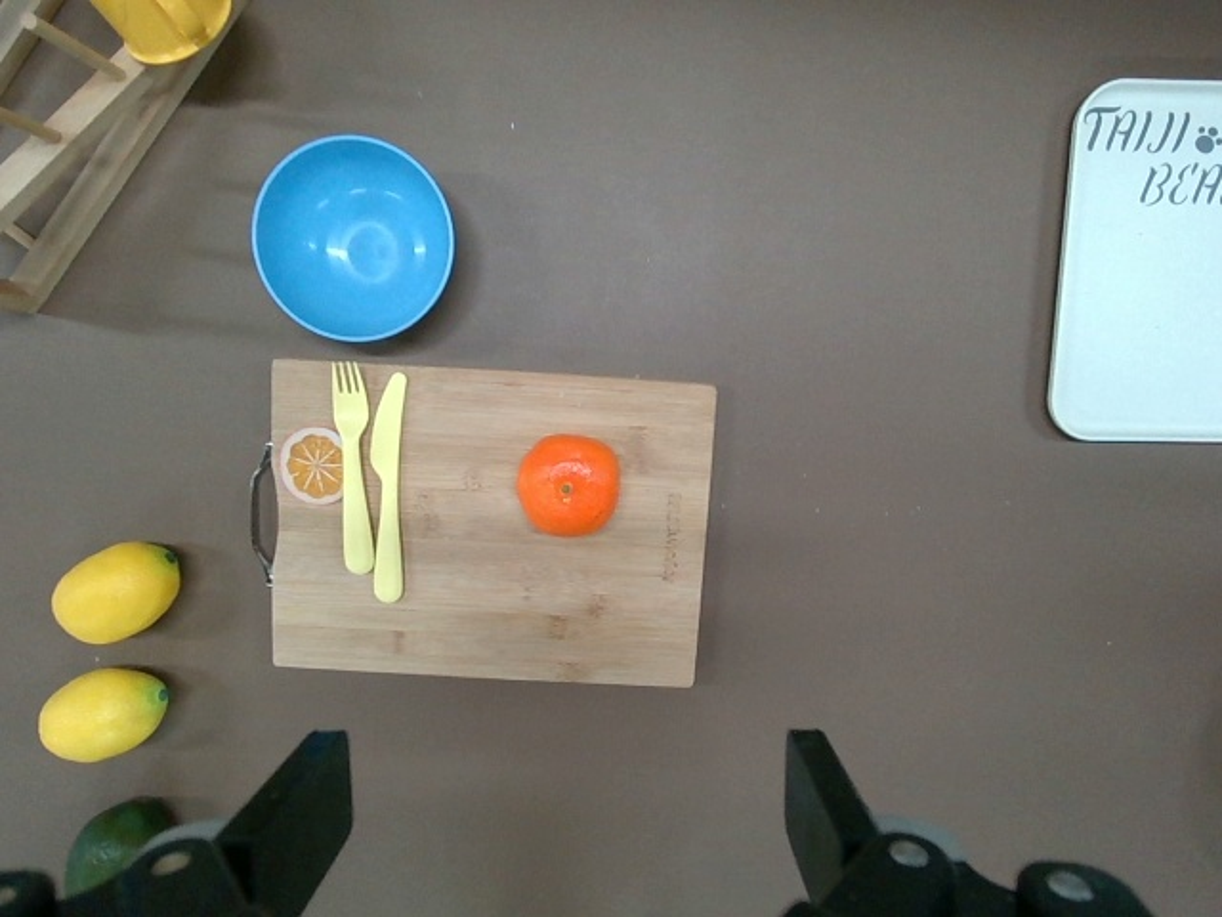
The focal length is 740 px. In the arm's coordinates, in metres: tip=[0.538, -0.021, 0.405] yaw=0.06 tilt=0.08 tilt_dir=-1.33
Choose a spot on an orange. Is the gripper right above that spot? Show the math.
Orange: pixel (569, 472)
Where the gripper would land: (595, 474)
Gap right in the picture ≈ -0.018 m
Gap up in the picture ≈ 0.002 m
Picture right, in the arm's axes = (cos(yaw), sin(yaw)) = (cos(0.06), sin(0.06)) = (0.998, 0.060)
Picture up, in the arm's axes = (-sin(yaw), cos(yaw)) = (-0.060, 0.998)
Move = gap right * picture right + gap up * picture up = -0.018 * (0.998, 0.060) + 0.002 * (-0.060, 0.998) = (-0.018, 0.001) m
Target = tip + move = (0.538, -0.021) + (-0.018, 0.001) = (0.520, -0.020) m
Distance to move = sqrt((-0.018)^2 + 0.001^2) = 0.018 m
Lined up (within 0.02 m)? 0.018 < 0.02, so yes
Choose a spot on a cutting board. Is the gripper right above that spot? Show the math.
Cutting board: pixel (506, 600)
Where the gripper would land: (595, 474)
Gap right in the picture ≈ -0.071 m
Gap up in the picture ≈ -0.105 m
Picture right, in the arm's axes = (cos(yaw), sin(yaw)) = (cos(0.06), sin(0.06)) = (0.998, 0.060)
Picture up, in the arm's axes = (-sin(yaw), cos(yaw)) = (-0.060, 0.998)
Move = gap right * picture right + gap up * picture up = -0.071 * (0.998, 0.060) + (-0.105) * (-0.060, 0.998) = (-0.065, -0.109) m
Target = tip + move = (0.538, -0.021) + (-0.065, -0.109) = (0.473, -0.130) m
Distance to move = sqrt((-0.065)^2 + (-0.109)^2) = 0.127 m
Lined up (within 0.02 m)? 0.127 >= 0.02, so no
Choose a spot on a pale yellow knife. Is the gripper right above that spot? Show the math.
Pale yellow knife: pixel (388, 425)
Where the gripper would land: (595, 474)
Gap right in the picture ≈ -0.153 m
Gap up in the picture ≈ 0.032 m
Picture right, in the arm's axes = (cos(yaw), sin(yaw)) = (cos(0.06), sin(0.06)) = (0.998, 0.060)
Picture up, in the arm's axes = (-sin(yaw), cos(yaw)) = (-0.060, 0.998)
Move = gap right * picture right + gap up * picture up = -0.153 * (0.998, 0.060) + 0.032 * (-0.060, 0.998) = (-0.155, 0.023) m
Target = tip + move = (0.538, -0.021) + (-0.155, 0.023) = (0.383, 0.002) m
Distance to move = sqrt((-0.155)^2 + 0.023^2) = 0.157 m
Lined up (within 0.02 m)? 0.157 >= 0.02, so no
